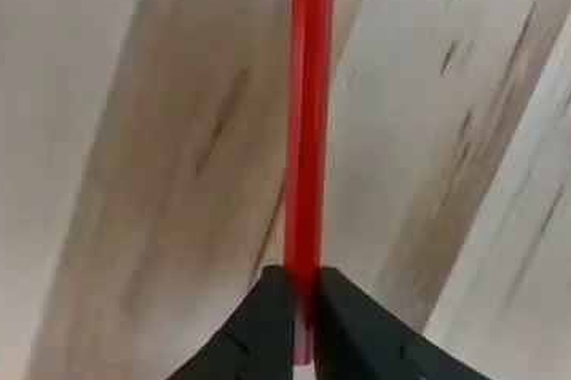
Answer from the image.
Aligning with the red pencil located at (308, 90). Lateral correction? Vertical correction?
left by 0.2 cm; up by 4.2 cm
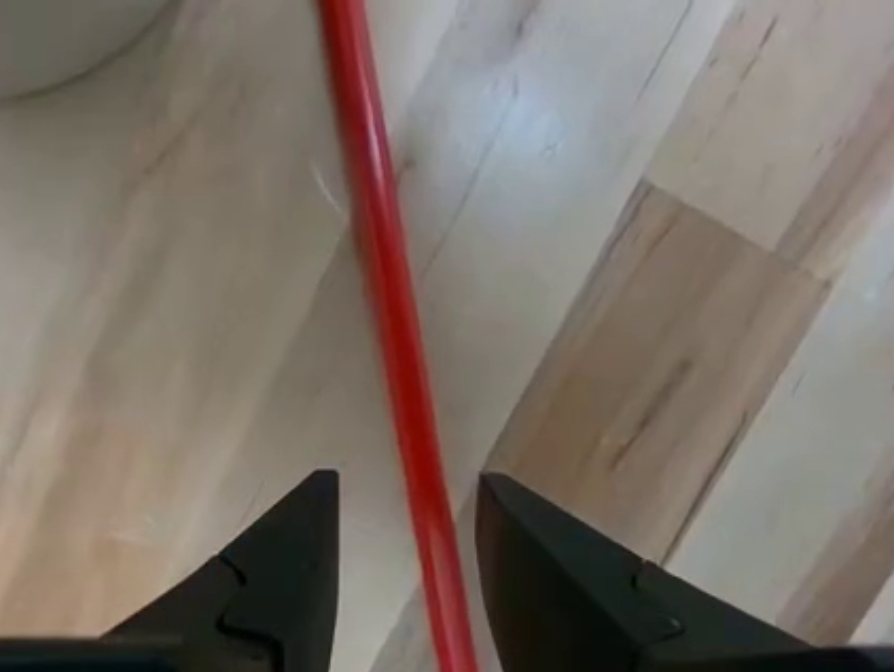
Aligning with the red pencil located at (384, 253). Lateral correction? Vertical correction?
left by 0.5 cm; up by 3.6 cm
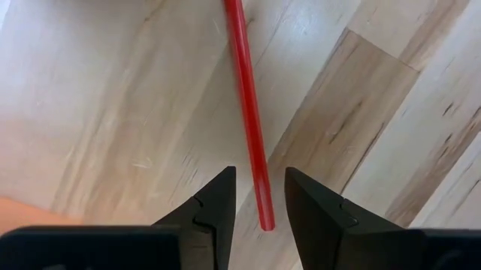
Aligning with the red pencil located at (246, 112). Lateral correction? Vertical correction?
left by 0.8 cm; up by 2.7 cm
